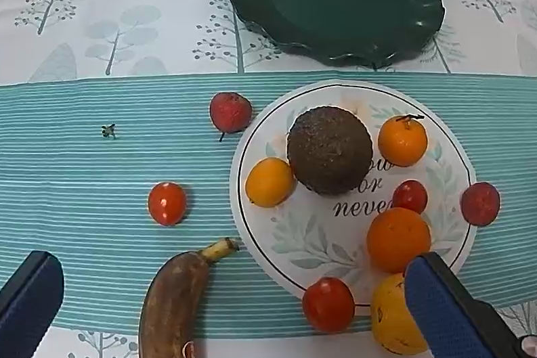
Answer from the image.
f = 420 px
Q1. vertically in the picture, does the white plate at x=312, y=237 go down or up to reach the dark round fruit at x=331, y=149?
A1. up

Q2. Going by the image alone, is the bigger orange at x=399, y=235 on the right or the left of the white plate at x=312, y=237?
A2. right

Q3. Would you say the dark round fruit at x=331, y=149 is wider than 5 inches? (Y/N)
A3. N

Q4. In the image, to move the dark round fruit at x=331, y=149 to the bigger orange at x=399, y=235, is the direction down or up?
A4. down

